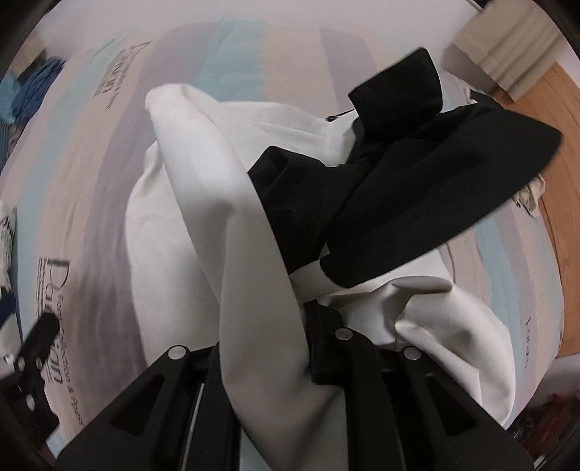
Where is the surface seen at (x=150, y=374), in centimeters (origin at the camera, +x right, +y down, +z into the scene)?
(-4.5, 4.3, 4.9)

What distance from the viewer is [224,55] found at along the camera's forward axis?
383mm

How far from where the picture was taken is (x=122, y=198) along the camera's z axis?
0.251 metres

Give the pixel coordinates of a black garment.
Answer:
(417, 180)

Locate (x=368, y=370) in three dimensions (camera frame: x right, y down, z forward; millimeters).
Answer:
(21, 39, 55)

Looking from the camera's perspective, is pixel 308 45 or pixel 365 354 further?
pixel 308 45

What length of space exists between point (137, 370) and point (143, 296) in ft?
0.308

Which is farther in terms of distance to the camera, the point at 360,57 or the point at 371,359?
the point at 360,57

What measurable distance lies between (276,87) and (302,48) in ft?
0.669

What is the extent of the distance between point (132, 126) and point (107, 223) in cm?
19.6

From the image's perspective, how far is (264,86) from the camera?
0.373 metres

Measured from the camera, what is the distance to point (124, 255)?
225 mm

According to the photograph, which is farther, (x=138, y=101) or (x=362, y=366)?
(x=138, y=101)

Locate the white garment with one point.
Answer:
(253, 290)

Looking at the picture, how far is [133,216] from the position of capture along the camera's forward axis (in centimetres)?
22.8

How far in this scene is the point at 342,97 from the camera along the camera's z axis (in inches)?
15.78

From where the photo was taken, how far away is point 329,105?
0.383 metres

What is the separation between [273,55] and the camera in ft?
1.331

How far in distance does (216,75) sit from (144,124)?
187mm
